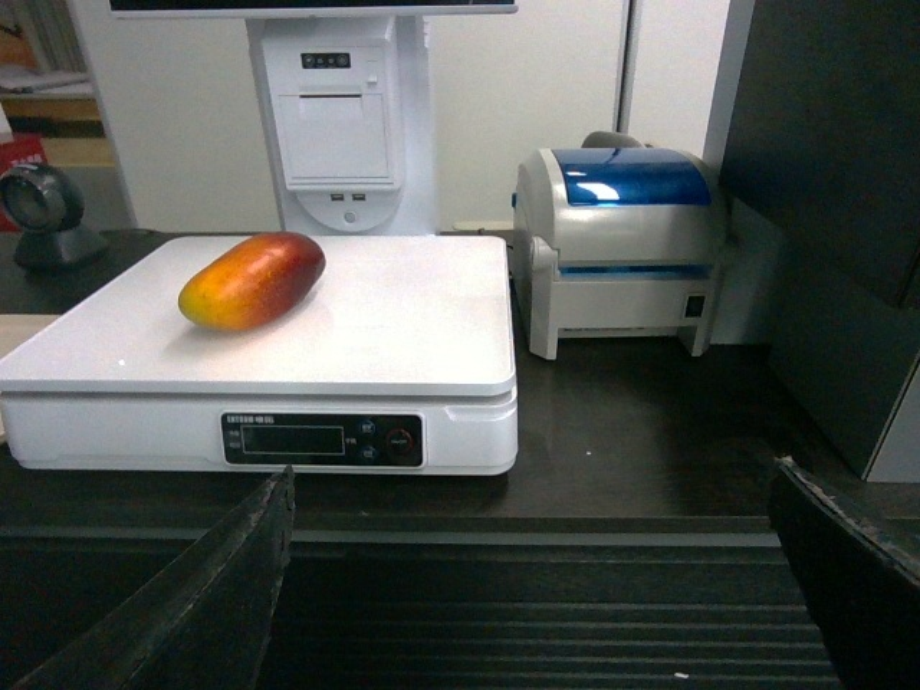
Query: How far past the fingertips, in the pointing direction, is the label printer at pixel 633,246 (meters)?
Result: approx. 0.412 meters
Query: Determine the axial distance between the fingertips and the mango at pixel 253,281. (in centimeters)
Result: approx. 30.1 centimeters
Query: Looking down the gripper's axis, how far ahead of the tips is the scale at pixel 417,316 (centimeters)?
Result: approx. 32.9 centimeters
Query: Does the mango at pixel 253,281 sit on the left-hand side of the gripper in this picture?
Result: yep
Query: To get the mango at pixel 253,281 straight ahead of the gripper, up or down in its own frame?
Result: down
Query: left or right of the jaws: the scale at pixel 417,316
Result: left
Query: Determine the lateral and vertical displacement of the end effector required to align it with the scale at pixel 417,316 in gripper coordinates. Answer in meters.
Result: left by 0.053 meters; down by 0.128 meters
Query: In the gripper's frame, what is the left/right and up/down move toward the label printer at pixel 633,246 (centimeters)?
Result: right by 12.7 centimeters; down by 9.9 centimeters
